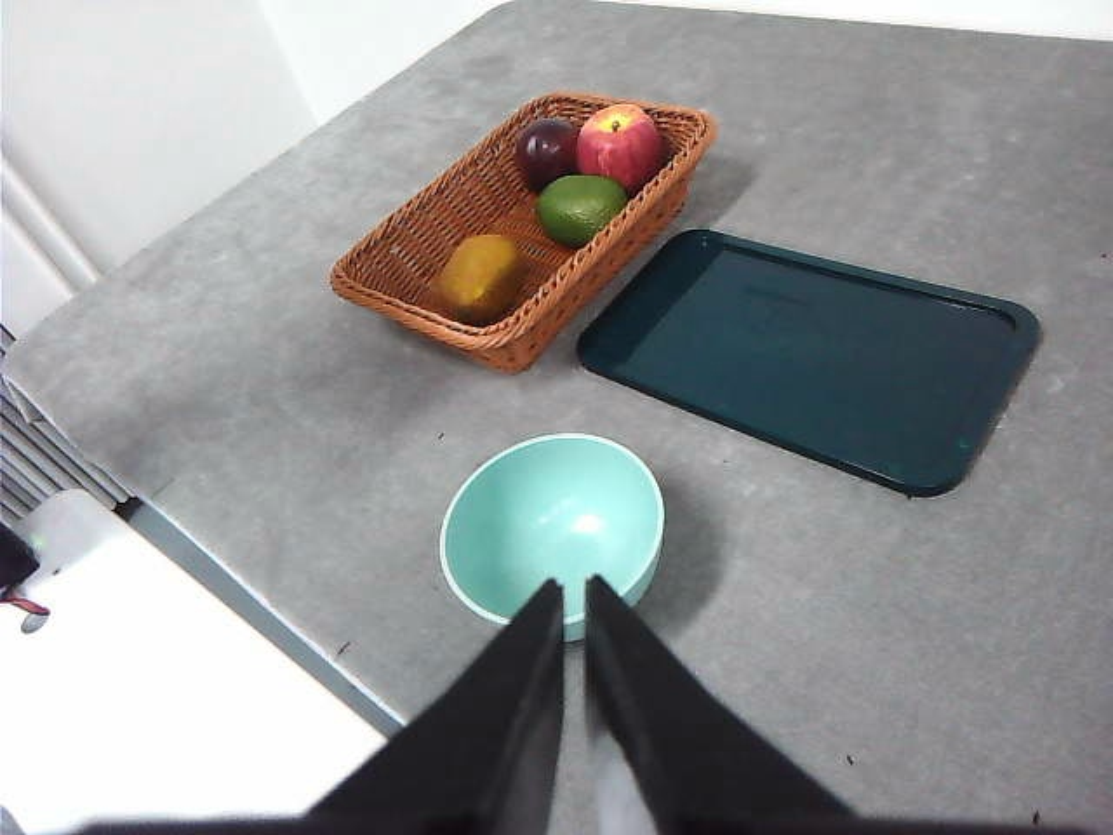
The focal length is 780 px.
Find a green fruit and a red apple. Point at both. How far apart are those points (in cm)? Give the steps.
Green fruit: pixel (578, 207), depth ≈ 59.9 cm
Red apple: pixel (625, 143), depth ≈ 60.8 cm
Difference across the image ≈ 6.3 cm
Depth difference = 60.8 - 59.9 = 0.9 cm
Distance = sqrt(difference across the image^2 + depth difference^2) = sqrt(6.3^2 + 0.9^2) = 6.4 cm
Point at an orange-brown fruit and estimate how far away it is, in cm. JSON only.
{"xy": [479, 272], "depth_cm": 57.6}
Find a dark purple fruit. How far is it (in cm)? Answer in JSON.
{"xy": [548, 152], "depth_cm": 64.7}
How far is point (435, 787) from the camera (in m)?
0.07
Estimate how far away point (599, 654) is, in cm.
9.9
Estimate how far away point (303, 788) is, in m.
0.40
